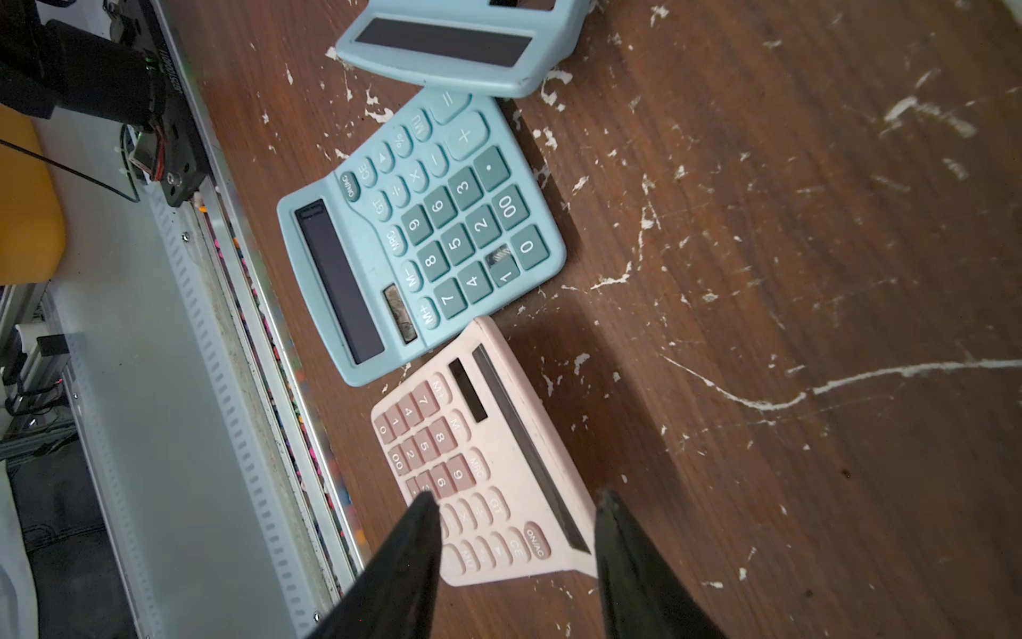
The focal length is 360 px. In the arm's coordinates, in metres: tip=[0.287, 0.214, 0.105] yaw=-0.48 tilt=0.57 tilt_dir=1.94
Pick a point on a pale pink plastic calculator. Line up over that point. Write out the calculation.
Pale pink plastic calculator: pixel (470, 440)
Going straight down, the gripper lands at: (600, 397)
Gap right in the image ≈ -0.064 m
Gap up in the image ≈ -0.024 m
Image right, in the arm's axes = (cos(yaw), sin(yaw)) = (cos(-0.48), sin(-0.48)) = (0.887, -0.462)
Image up, in the arm's axes = (-sin(yaw), cos(yaw)) = (0.462, 0.887)
Move = gap right · image right + gap up · image up = -0.064 · (0.887, -0.462) + (-0.024) · (0.462, 0.887) = (-0.068, 0.008) m
Goal = tip + move = (0.287, 0.214) + (-0.068, 0.008) = (0.219, 0.222) m
Length of the move = √((-0.068)² + 0.008²) = 0.068 m
Lined up to begin with (within 0.02 m)? 0.068 ≥ 0.02, so no
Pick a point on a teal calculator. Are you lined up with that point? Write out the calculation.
Teal calculator: pixel (423, 236)
Going straight down, the gripper lands at: (600, 397)
Gap right in the image ≈ -0.093 m
Gap up in the image ≈ 0.078 m
Image right, in the arm's axes = (cos(yaw), sin(yaw)) = (cos(-0.48), sin(-0.48)) = (0.887, -0.462)
Image up, in the arm's axes = (-sin(yaw), cos(yaw)) = (0.462, 0.887)
Move = gap right · image right + gap up · image up = -0.093 · (0.887, -0.462) + 0.078 · (0.462, 0.887) = (-0.046, 0.112) m
Goal = tip + move = (0.287, 0.214) + (-0.046, 0.112) = (0.241, 0.326) m
Length of the move = √((-0.046)² + 0.112²) = 0.121 m
Lined up (within 0.02 m)? 0.121 ≥ 0.02, so no
